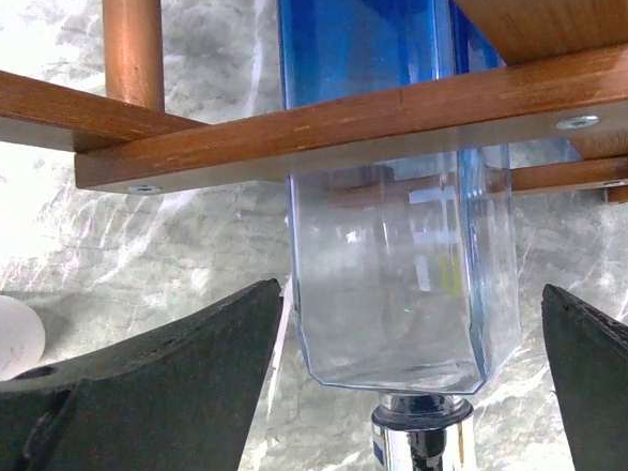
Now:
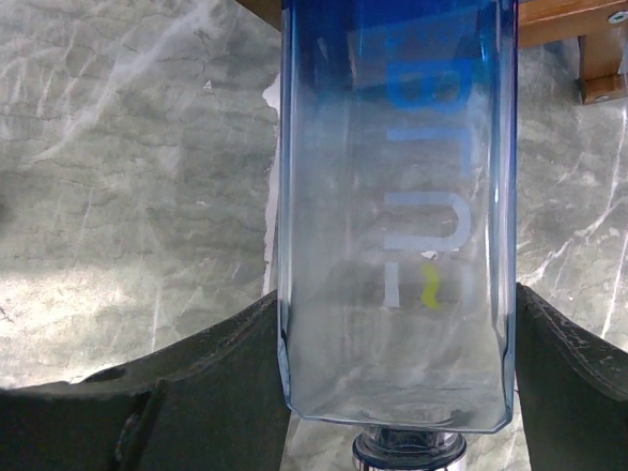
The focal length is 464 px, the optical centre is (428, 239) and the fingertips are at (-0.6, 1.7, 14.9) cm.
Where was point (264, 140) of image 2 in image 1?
[282, 260]
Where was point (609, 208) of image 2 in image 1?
[621, 314]
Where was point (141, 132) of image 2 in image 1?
[179, 257]
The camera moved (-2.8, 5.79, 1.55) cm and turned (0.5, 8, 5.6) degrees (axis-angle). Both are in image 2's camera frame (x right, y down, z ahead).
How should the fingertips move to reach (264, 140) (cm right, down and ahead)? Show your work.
Same point in image 1: (282, 260)
Lens distortion: small
With the camera's turn undone = (282, 260) rotated by (-0.5, -8, -5.6) degrees = (210, 284)
Parallax in y = 284 - 140 = 144 px
Pixels from centre = 284 - 239 = 45 px
Depth = (focal length * move down - pixels from centre * move ahead) / parallax = (464 * 5.79 - 45 * 1.55) / 144 = (2686.56 - 69.75) / 144 = 2616.81 / 144 = 18.2 cm
Right of the camera = (x - centre x) * depth / focal length = (264 - 428) * 18.2 / 464 = -6.4 cm
Down from the camera = (y - centre y) * depth / focal length = (140 - 239) * 18.2 / 464 = -3.9 cm
Offset = (right, down, depth) - fingertips = (-6.4, -3.9, 18.2) - (-0.6, 1.7, 14.9) = (-5.8, -5.6, 3.3) cm
If I closed now, would that point be between the fingertips? no
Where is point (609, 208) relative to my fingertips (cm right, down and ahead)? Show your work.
Same point in image 1: (621, 314)
Lens distortion: small
With the camera's turn undone = (621, 314) rotated by (-0.5, -8, -5.6) degrees = (555, 299)
Parallax in y = 299 - 208 = 91 px
Pixels from centre = 299 - 239 = 60 px
Depth = (focal length * move down - pixels from centre * move ahead) / parallax = (464 * 5.79 - 60 * 1.55) / 91 = (2686.56 - 93) / 91 = 2593.56 / 91 = 28.5 cm
Right of the camera = (x - centre x) * depth / focal length = (609 - 428) * 28.5 / 464 = 11.1 cm
Down from the camera = (y - centre y) * depth / focal length = (208 - 239) * 28.5 / 464 = -1.9 cm
Offset = (right, down, depth) - fingertips = (11.1, -1.9, 28.5) - (-0.6, 1.7, 14.9) = (11.7, -3.6, 13.6) cm
If I closed now, would that point be between the fingertips? no
